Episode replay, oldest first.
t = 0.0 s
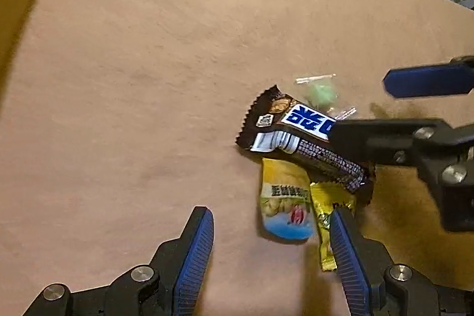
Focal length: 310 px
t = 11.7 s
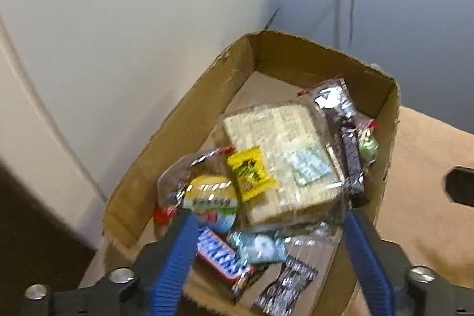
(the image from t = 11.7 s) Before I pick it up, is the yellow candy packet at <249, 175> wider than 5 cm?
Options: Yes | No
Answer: No
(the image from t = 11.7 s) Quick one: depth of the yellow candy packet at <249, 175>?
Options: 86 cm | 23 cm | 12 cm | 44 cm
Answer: 23 cm
